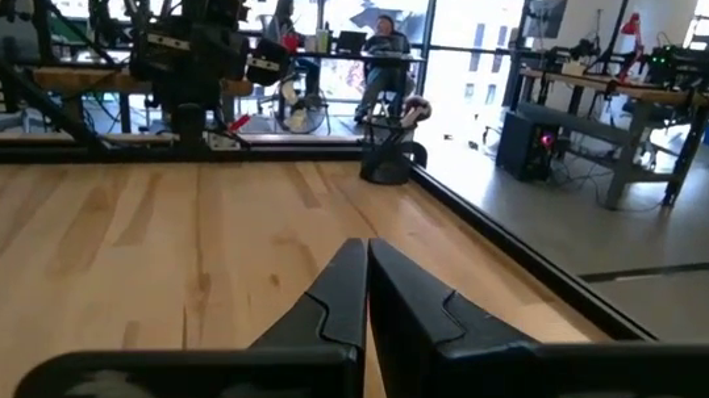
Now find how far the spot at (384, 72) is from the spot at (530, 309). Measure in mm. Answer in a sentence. The straight-line distance between the spot at (530, 309) and the spot at (384, 72) is 4326 mm.
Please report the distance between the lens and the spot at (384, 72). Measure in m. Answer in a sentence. The distance from the camera to the spot at (384, 72) is 4.496 m.
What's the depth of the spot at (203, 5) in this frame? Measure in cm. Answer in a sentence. From the viewpoint of this photo, the spot at (203, 5) is 52.8 cm away.
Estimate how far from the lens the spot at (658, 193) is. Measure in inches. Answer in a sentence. The camera sees the spot at (658, 193) at a depth of 135.7 in.
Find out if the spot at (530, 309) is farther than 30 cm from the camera yes
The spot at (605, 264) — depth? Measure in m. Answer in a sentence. The spot at (605, 264) lies at roughly 2.283 m from the camera.
